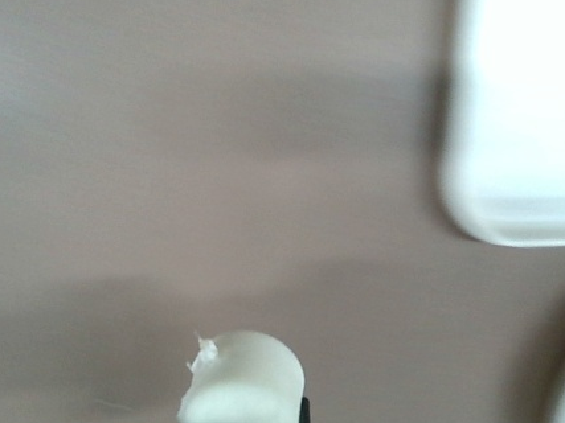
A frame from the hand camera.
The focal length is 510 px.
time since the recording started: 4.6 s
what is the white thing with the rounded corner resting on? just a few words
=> a plain brownish-grey surface
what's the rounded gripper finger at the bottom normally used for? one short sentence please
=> it's used for gripping and picking things up.
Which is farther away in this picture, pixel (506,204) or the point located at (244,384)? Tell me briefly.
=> Pixel (506,204) is the more distant one.
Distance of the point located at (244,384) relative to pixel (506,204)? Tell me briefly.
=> They're about 0.17 m apart.
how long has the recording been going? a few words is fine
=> 4.6 seconds
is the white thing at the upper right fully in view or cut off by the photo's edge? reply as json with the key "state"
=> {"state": "cut off"}
